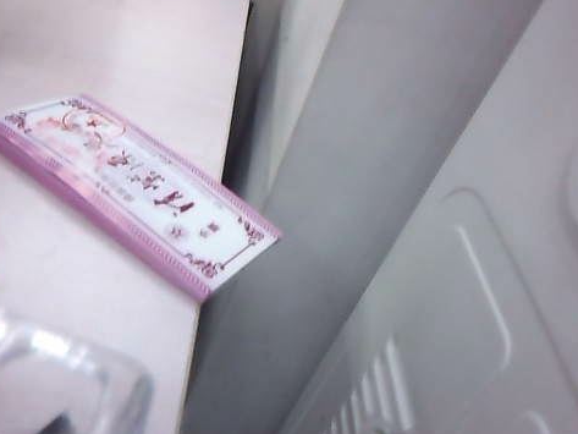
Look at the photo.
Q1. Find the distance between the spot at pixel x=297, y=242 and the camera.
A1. Roughly 13.3in.

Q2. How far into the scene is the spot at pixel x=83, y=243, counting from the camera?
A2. Roughly 8.8in.

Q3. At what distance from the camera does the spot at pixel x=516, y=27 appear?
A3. Roughly 9.9in.

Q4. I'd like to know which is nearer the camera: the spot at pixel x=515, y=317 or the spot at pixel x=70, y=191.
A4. The spot at pixel x=515, y=317.

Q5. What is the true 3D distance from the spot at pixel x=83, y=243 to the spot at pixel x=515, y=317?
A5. Roughly 6.5in.

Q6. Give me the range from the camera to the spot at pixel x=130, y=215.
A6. Roughly 9.2in.

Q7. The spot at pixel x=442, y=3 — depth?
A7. Roughly 9.8in.

